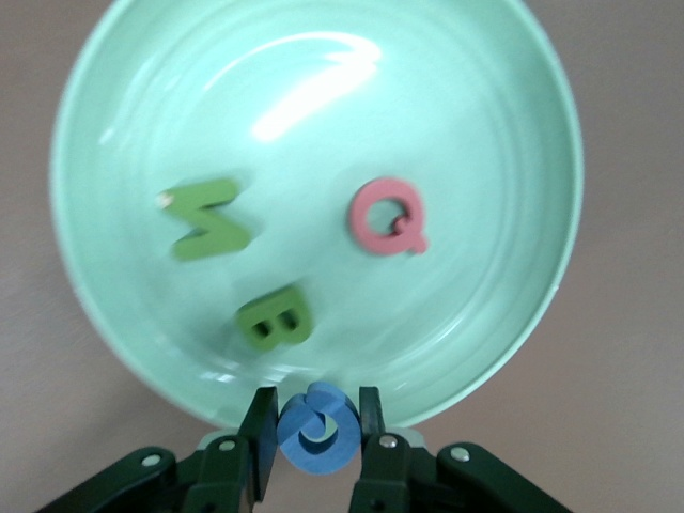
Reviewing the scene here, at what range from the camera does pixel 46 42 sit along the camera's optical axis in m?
0.153

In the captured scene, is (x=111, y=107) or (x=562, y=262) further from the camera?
(x=562, y=262)

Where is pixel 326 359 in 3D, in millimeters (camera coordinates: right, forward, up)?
(-8, 194, -48)

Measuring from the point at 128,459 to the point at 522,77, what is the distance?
0.186m

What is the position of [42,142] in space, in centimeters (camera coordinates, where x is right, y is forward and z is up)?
(-11.9, 16.1, 4.6)

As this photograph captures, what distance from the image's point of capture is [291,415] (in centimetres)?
14.8

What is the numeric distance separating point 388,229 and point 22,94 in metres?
0.153

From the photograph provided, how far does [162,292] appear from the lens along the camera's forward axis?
17.3 cm

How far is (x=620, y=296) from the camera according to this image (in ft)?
0.694

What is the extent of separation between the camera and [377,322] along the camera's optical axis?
0.194 m

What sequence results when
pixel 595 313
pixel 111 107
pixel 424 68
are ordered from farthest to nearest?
pixel 595 313 → pixel 424 68 → pixel 111 107

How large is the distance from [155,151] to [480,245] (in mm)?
144

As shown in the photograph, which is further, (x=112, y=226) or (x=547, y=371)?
(x=547, y=371)

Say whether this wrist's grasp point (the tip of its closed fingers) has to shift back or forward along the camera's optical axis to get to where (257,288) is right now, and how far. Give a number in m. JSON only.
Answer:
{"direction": "forward", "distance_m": 0.020}

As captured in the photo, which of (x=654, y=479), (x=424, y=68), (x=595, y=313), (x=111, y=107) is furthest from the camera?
(x=654, y=479)

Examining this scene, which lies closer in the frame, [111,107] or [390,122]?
[111,107]

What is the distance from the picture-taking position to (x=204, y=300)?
0.591ft

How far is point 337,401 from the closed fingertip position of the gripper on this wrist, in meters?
0.020

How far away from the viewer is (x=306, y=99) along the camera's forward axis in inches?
6.57

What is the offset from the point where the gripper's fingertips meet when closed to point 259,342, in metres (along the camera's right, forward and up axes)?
(-0.027, 0.018, 0.023)

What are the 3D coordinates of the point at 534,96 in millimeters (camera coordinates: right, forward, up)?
(76, 163, 64)

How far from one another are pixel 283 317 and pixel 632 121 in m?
0.183

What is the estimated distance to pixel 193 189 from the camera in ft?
0.537

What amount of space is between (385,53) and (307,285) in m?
0.102

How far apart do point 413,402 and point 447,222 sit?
0.272 ft

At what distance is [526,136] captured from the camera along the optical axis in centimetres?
17.3

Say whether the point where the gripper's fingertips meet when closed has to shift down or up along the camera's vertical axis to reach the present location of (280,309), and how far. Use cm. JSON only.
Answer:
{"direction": "up", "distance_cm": 3.8}
